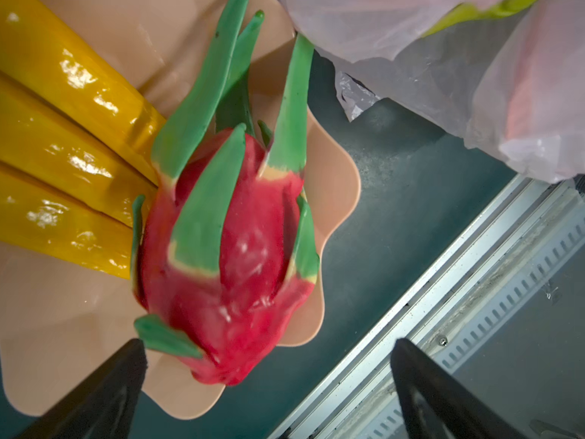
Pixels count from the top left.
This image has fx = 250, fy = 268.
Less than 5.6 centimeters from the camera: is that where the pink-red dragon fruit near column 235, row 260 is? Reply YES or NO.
NO

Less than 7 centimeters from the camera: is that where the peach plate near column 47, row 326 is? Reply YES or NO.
NO

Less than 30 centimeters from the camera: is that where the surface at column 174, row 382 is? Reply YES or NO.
YES

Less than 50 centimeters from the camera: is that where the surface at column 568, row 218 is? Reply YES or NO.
YES

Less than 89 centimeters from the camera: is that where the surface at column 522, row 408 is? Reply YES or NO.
YES

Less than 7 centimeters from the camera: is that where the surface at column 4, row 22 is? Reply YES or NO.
NO

